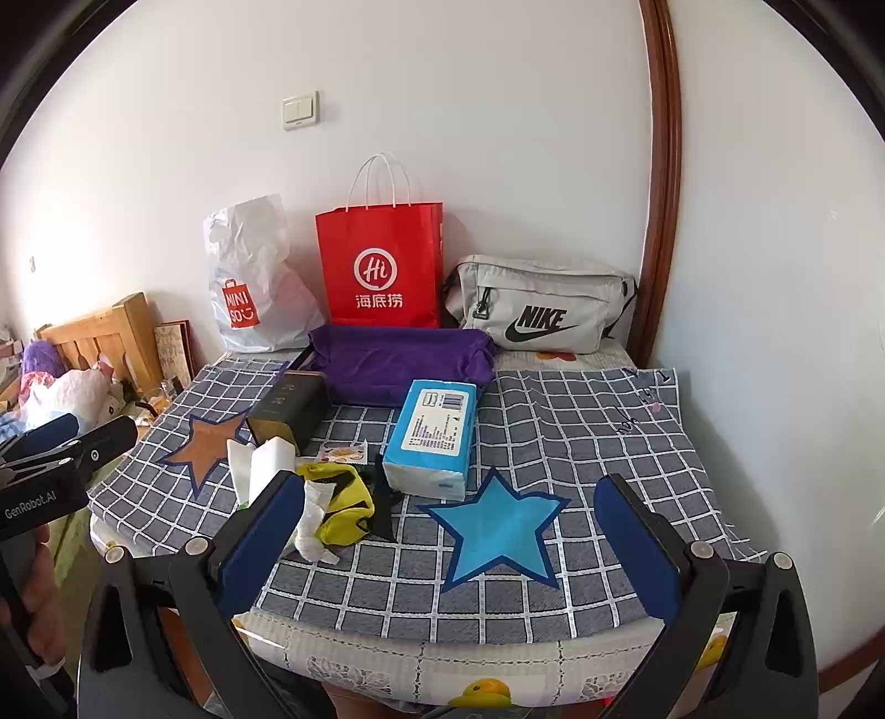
Quick check: the blue tissue pack wider than 2 inches? Write 1 for yes and 0 for no.
=> 1
Could you estimate how far the blue tissue pack is from the camera in inches?
=> 14.4
Seen from the camera, which is farther off, the purple towel at 370,365 or the blue star at 499,525?
=> purple towel
What distance is there between the yellow pouch at 345,522 and the purple towel at 370,365 in inches?
=> 13.6
Please determine how far apart the blue star at 499,525 and the blue tissue pack at 428,448 are. (Unit: inches)
=> 4.5
